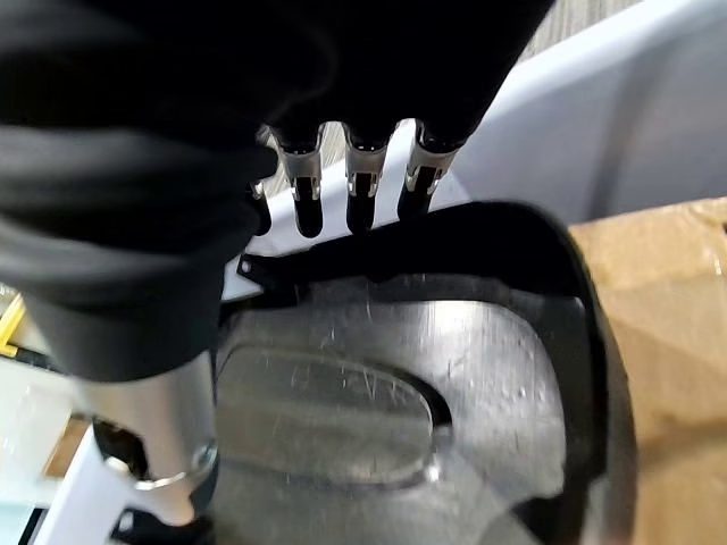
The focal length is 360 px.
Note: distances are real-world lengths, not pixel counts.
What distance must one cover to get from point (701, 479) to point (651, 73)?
0.134 meters

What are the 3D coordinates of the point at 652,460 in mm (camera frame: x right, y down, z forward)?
(97, 54, 113)

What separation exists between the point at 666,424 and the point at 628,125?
0.366 feet

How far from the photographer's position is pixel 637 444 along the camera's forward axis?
11.8 centimetres

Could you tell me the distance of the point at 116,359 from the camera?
0.178 ft

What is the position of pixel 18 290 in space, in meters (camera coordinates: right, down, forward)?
(-0.049, 0.000, 0.053)

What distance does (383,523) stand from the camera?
14.6cm

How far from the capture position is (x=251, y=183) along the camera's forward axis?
6.5cm

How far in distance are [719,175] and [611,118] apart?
0.168 feet

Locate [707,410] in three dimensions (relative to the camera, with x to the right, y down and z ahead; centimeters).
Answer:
(11.6, 3.9, 11.4)

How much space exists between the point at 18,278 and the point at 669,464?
0.169 meters

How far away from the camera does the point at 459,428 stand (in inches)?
7.14

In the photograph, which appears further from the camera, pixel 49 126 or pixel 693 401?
pixel 693 401

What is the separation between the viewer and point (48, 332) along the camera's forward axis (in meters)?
0.059

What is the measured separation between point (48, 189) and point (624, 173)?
0.198 metres

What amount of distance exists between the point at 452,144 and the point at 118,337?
9.9 centimetres

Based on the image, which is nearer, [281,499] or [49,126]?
[49,126]

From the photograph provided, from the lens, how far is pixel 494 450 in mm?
172

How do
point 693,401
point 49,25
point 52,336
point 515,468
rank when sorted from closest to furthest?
point 49,25 < point 52,336 < point 693,401 < point 515,468

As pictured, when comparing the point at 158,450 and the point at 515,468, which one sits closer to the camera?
the point at 158,450

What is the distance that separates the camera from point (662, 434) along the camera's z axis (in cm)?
11.6

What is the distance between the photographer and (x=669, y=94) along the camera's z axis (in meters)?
0.128

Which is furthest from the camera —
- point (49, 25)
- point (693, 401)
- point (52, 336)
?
point (693, 401)
